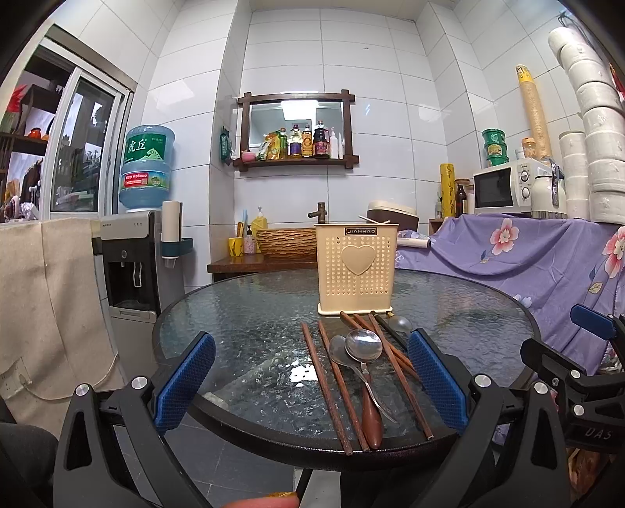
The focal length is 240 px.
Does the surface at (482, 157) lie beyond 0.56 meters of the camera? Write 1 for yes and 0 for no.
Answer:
1
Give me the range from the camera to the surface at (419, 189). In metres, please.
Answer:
Depth: 1.46 meters.
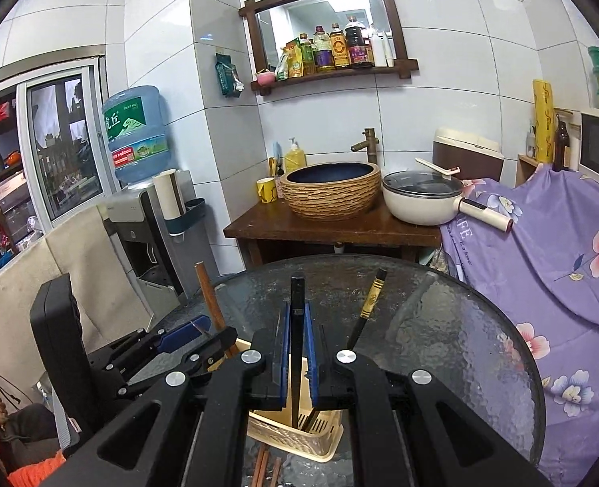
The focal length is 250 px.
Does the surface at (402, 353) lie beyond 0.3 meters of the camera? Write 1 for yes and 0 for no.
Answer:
1
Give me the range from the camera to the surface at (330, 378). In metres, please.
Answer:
Depth: 0.07 meters.
